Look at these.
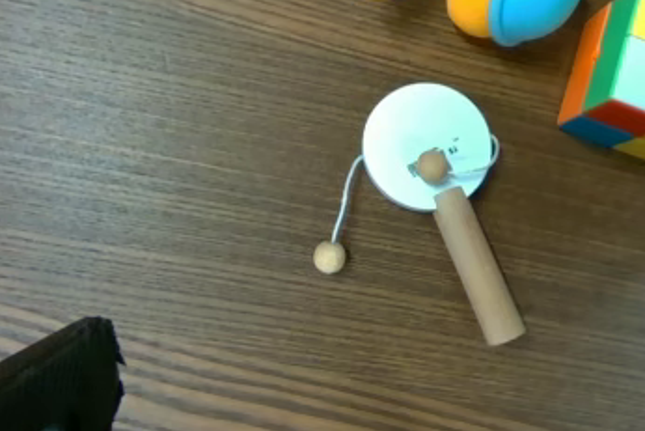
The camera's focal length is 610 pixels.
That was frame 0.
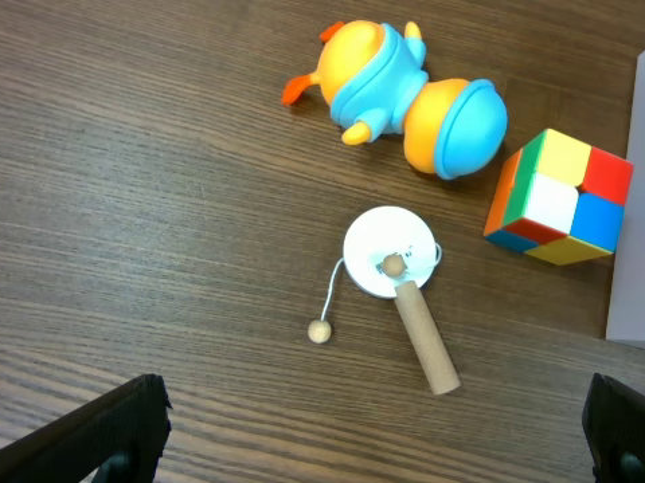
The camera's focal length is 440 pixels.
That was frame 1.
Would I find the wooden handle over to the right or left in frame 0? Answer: right
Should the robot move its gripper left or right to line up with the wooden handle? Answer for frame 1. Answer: right
